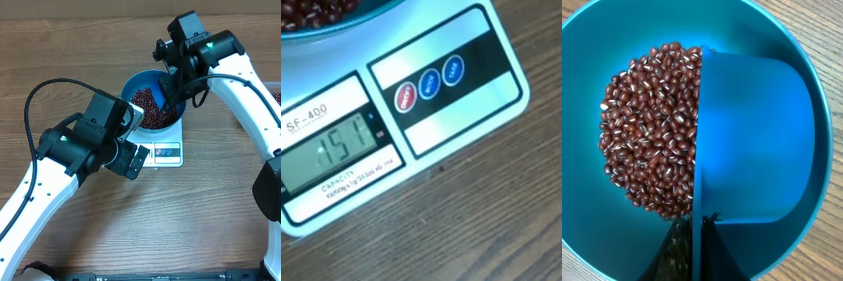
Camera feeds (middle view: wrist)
1. Estimate depth: the scale at pixel (x=357, y=117). Measure in metres.
0.244 m
2. At what distance from the camera does pixel (x=472, y=16) appear (metres)?
0.261 m
3. Pixel (x=367, y=186) — depth (metres)?
0.246 m
4. the depth at pixel (x=398, y=86) (metres)?
0.250 m
5. Find the depth of pixel (x=314, y=45). Measure in metres.
0.237 m
6. does pixel (x=492, y=33) exceed 0.2 m in distance from the camera
Write 1 for yes and 0 for no.
1
7. How far does pixel (x=359, y=76) lie from the point of view of this shot (metres)?
0.244 m
8. Based on this photo, what's the distance between pixel (x=359, y=76) and the scale at pixel (x=357, y=117) (metres)?
0.021 m
